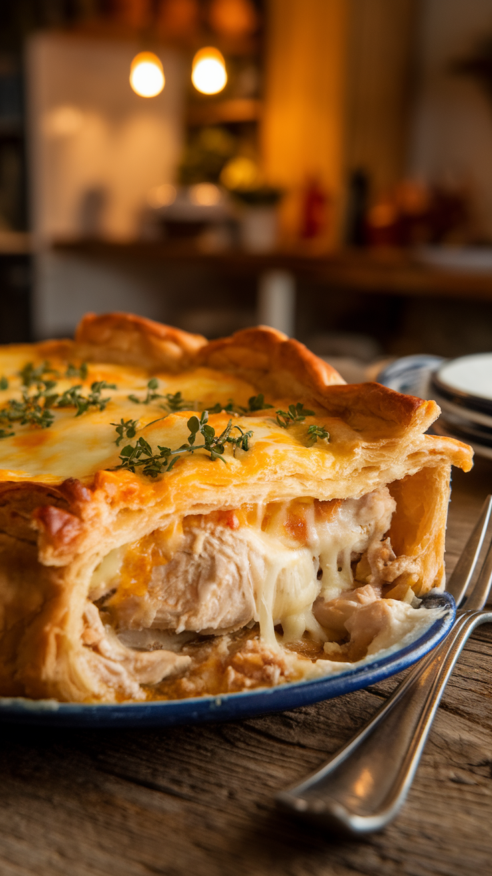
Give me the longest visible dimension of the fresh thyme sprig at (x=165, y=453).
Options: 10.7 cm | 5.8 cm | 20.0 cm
5.8 cm
